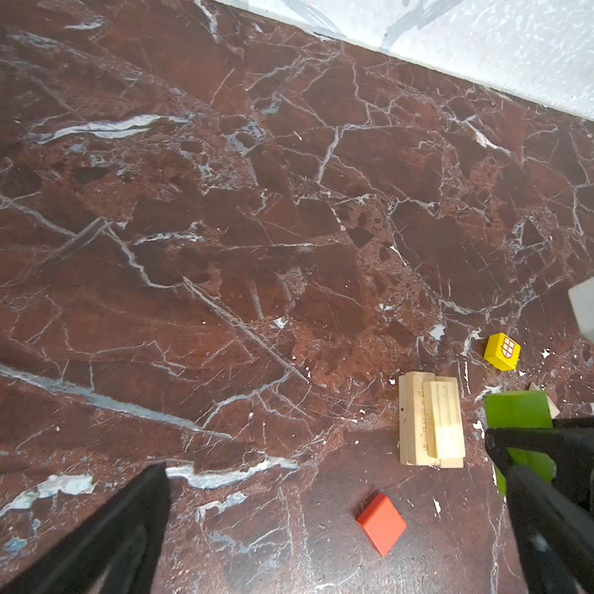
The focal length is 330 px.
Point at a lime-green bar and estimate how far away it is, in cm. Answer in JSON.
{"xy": [517, 410], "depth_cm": 22.6}
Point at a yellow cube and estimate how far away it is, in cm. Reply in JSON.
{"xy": [503, 351], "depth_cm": 36.9}
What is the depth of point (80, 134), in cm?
29.8
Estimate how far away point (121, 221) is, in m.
0.290
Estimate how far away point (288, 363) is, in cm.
30.4
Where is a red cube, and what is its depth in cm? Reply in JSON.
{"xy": [382, 525], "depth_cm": 27.8}
